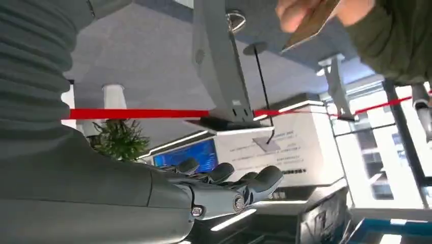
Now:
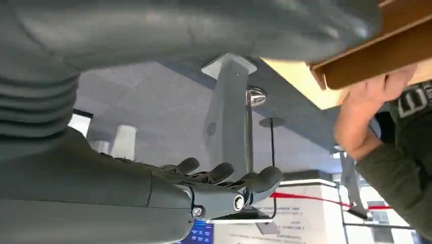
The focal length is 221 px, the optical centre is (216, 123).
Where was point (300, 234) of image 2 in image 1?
[297, 153]
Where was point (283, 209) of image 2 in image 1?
[280, 135]
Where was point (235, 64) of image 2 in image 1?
out of view
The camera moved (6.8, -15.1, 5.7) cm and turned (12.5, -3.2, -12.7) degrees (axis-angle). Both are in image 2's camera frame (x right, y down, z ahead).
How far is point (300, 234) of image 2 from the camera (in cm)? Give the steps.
In image 1: (297, 153)
Lens distortion: small
With the camera's turn undone = (297, 153) rotated by (-12.5, 3.2, 12.7) degrees = (302, 226)
Shift in y = 226 - 234 = -8 px, too small to triangulate
Depth by eye: about 454.5 cm
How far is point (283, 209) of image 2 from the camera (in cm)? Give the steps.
In image 1: (280, 135)
Lens distortion: small
With the camera's turn undone = (280, 135) rotated by (-12.5, 3.2, 12.7) degrees = (287, 201)
Shift in y = 201 - 209 = -8 px, too small to triangulate
Depth by eye: about 494.0 cm
